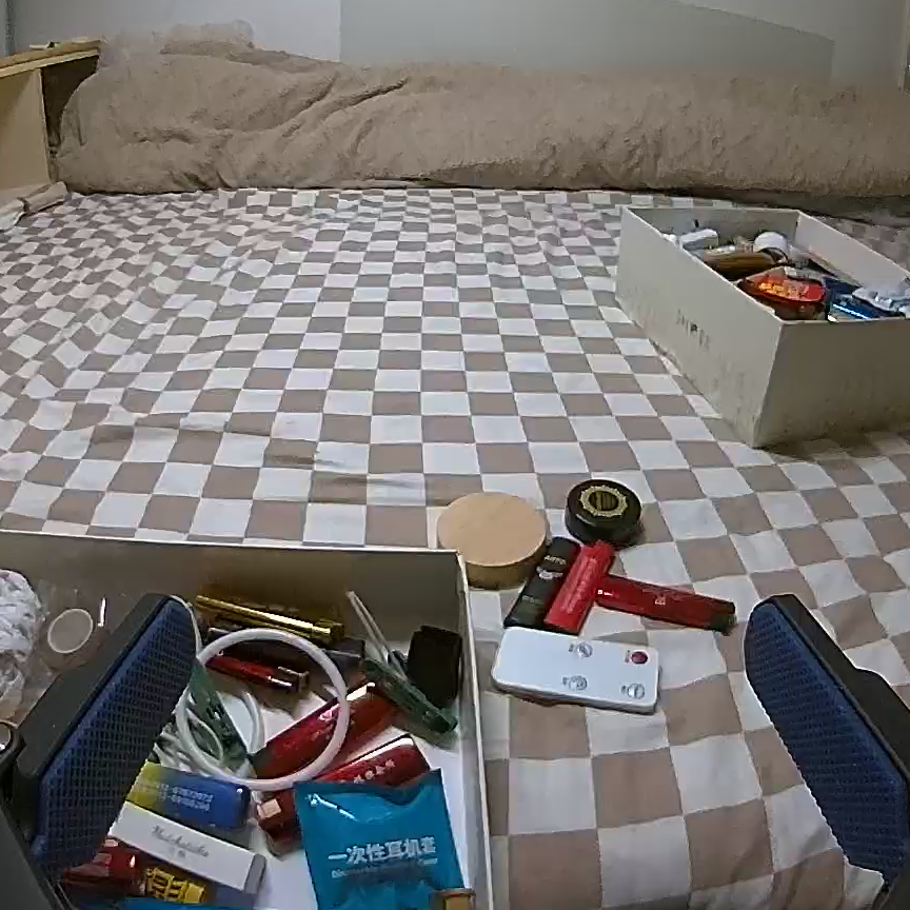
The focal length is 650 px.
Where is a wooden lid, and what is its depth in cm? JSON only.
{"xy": [492, 537], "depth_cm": 37.7}
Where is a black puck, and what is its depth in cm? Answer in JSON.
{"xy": [606, 511], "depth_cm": 39.6}
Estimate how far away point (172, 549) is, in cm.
29.9
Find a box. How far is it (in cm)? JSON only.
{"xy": [214, 558], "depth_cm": 30.2}
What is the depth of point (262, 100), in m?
1.065
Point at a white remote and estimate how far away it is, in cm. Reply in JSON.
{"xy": [576, 669], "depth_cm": 30.3}
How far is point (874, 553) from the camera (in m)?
0.376
